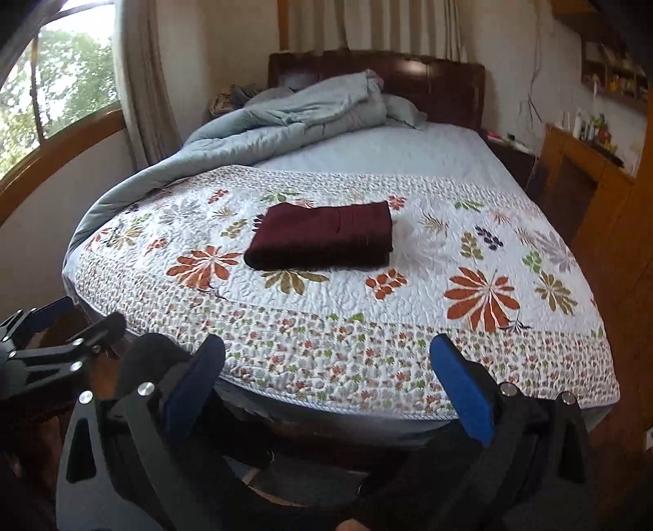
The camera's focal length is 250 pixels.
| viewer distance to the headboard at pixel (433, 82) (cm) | 141 |
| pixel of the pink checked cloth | Not visible |
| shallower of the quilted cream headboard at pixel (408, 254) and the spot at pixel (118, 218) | No quilted cream headboard in this image |
